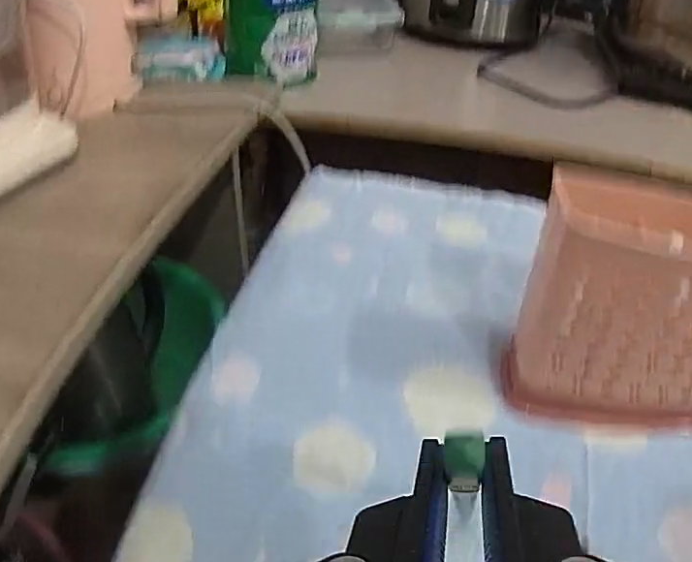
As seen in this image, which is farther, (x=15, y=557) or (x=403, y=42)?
(x=403, y=42)

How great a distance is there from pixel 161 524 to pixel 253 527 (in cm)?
5.4

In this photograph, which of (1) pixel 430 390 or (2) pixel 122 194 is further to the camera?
(2) pixel 122 194

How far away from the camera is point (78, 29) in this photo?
1.802ft

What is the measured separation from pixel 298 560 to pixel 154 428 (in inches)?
13.28

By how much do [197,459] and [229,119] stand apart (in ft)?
1.252

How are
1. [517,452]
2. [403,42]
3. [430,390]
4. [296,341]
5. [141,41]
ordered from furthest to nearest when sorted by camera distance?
[403,42] > [141,41] > [296,341] > [430,390] > [517,452]

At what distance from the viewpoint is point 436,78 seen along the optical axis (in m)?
0.784

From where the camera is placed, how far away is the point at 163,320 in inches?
29.54

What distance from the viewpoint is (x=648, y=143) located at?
66.1cm

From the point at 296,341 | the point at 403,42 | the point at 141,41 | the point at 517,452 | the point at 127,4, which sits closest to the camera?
the point at 517,452

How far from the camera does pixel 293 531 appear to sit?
0.992 feet

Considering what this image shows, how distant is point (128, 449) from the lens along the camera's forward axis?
567mm

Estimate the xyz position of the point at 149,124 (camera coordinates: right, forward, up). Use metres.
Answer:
(-0.215, 0.601, 0.165)

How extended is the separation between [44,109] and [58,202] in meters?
0.191

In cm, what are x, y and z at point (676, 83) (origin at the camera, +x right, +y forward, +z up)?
(47.3, 74.7, 30.0)

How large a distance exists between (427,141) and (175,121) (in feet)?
0.960

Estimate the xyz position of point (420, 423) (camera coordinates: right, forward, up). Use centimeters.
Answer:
(4.4, 35.7, -8.8)

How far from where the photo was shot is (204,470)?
33.2cm

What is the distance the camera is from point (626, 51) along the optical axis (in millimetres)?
810

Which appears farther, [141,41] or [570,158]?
[141,41]

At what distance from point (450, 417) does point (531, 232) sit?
232 mm

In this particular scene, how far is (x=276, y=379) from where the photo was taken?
0.383 meters
